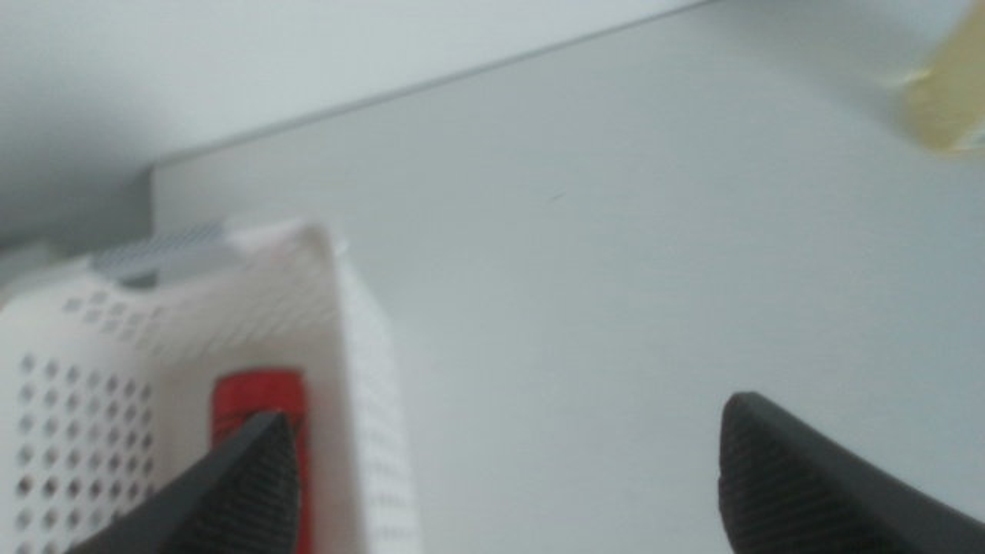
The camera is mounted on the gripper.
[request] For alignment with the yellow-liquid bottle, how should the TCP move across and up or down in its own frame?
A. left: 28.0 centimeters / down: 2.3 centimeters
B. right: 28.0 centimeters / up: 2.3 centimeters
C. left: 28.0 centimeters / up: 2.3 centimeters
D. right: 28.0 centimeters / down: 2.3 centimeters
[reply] B
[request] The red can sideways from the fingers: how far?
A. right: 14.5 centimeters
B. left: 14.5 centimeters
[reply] B
